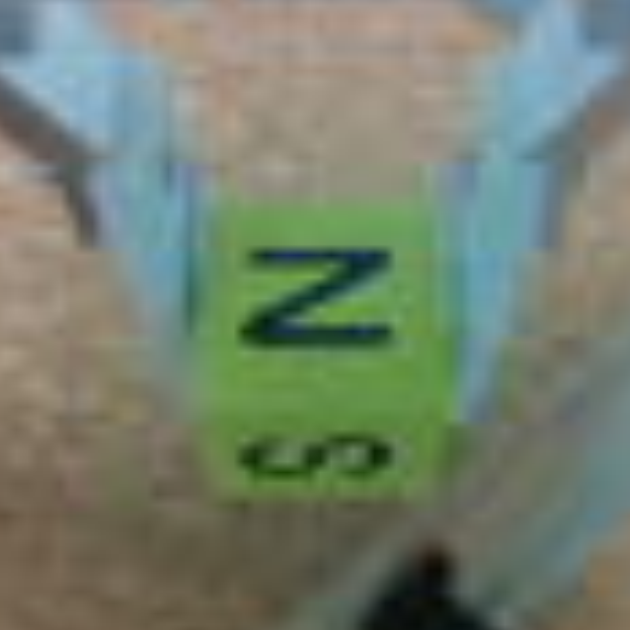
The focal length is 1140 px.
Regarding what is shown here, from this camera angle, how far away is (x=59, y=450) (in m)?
0.255

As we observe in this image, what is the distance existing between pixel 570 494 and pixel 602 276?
167 mm

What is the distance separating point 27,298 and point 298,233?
0.116 meters

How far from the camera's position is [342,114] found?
323mm

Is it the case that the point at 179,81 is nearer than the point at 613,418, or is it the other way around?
the point at 179,81

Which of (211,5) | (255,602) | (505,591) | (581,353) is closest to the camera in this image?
(255,602)

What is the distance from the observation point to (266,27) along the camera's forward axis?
342mm

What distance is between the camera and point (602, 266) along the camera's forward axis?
0.302 m

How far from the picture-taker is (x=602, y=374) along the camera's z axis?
12.40 inches

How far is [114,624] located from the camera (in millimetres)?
237

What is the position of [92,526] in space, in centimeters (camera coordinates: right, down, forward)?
(-4.8, 4.6, 24.7)

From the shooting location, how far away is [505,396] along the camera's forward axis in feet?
0.917

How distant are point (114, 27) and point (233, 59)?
0.037 meters

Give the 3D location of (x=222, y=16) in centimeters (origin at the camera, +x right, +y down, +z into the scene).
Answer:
(-2.7, -8.8, 34.4)

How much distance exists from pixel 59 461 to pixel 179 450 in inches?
1.02

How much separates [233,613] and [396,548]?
0.138 ft

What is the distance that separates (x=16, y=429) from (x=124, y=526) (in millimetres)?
34

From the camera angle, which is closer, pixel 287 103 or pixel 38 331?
pixel 38 331

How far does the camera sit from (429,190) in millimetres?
309

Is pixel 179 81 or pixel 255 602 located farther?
pixel 179 81

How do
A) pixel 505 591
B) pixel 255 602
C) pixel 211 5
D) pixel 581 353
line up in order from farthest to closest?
pixel 505 591 → pixel 211 5 → pixel 581 353 → pixel 255 602

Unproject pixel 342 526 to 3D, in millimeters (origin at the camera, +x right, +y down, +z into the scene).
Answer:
(6, 47, 250)

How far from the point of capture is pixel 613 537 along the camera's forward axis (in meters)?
0.490
